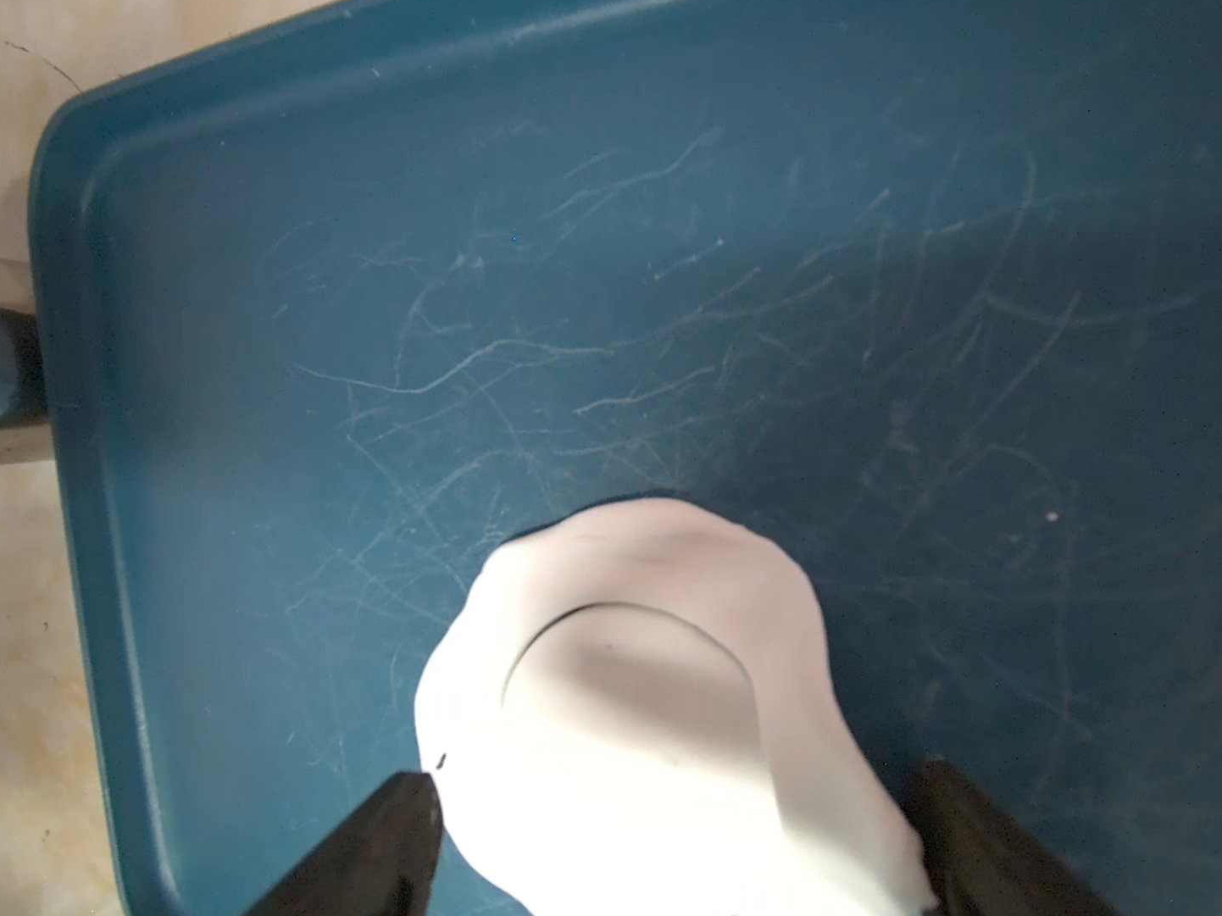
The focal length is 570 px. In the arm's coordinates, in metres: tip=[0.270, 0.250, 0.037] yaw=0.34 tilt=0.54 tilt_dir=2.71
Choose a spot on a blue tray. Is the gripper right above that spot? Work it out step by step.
Blue tray: pixel (1000, 286)
Where the gripper would land: (698, 763)
Gap right in the image ~ 0.046 m
Gap up in the image ~ 0.080 m
Image right, in the arm's axes = (cos(yaw), sin(yaw)) = (cos(0.34), sin(0.34)) = (0.943, 0.333)
Image up, in the arm's axes = (-sin(yaw), cos(yaw)) = (-0.333, 0.943)
Move = gap right * image right + gap up * image up = 0.046 * (0.943, 0.333) + 0.080 * (-0.333, 0.943) = (0.017, 0.091) m
New position = tip + move = (0.270, 0.250) + (0.017, 0.091) = (0.287, 0.341) m
Distance to move = sqrt(0.017**2 + 0.091**2) = 0.093 m
Lined up (within 0.02 m)? 0.093 >= 0.02, so no
